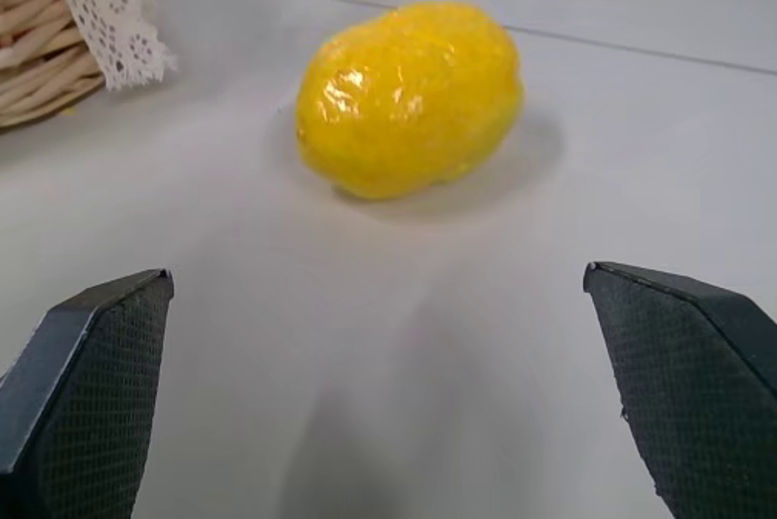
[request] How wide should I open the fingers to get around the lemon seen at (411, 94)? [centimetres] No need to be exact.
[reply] 7 centimetres.
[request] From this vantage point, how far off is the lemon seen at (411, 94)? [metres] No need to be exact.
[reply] 0.16 metres.
